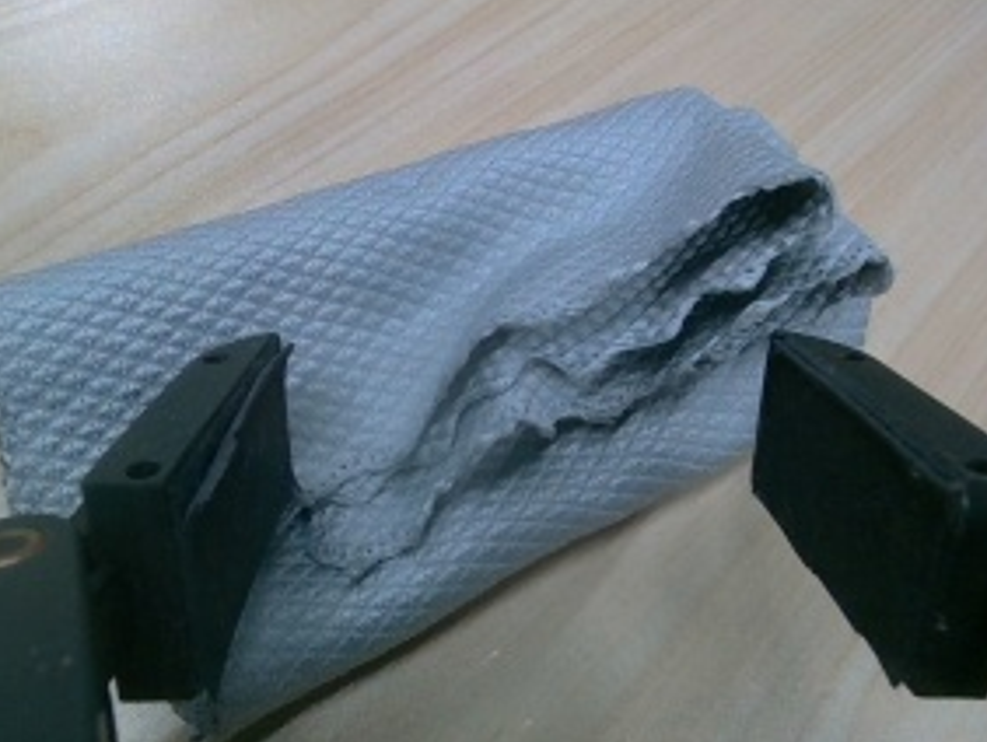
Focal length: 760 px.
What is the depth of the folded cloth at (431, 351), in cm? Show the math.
True span ~ 6.4 cm
Opposite edges: (343, 187), (542, 557)
Span in pixels = sqrt((542 - 343)**2 + (557 - 187)**2) = 420 px
Depth = focal length * true span / span in pixels = 760 * 6.4 / 420 = 11.6 cm
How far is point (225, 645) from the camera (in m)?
0.071
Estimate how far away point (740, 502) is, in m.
0.125
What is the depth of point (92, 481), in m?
0.064
